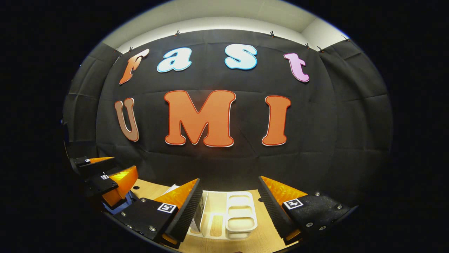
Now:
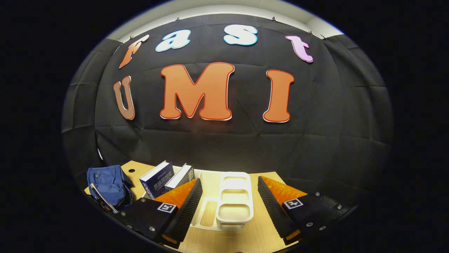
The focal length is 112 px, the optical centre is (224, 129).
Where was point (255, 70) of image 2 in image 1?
[254, 97]
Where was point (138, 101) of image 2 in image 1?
[142, 124]
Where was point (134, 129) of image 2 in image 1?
[138, 150]
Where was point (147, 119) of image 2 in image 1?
[151, 142]
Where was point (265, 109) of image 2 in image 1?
[263, 134]
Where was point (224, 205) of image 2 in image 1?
[231, 218]
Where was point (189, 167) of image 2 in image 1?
hidden
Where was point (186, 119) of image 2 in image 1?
[190, 145]
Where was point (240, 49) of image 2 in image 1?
[241, 74]
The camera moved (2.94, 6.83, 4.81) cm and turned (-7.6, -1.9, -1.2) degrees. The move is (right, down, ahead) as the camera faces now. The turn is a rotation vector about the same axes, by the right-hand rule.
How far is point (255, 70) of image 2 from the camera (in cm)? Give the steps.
Match in image 1: (254, 97)
Lens distortion: too large to triangulate
Depth by eye ≈ 45.0 cm
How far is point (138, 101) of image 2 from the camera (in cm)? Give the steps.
Match in image 1: (142, 124)
Lens distortion: too large to triangulate
Depth by eye ≈ 48.2 cm
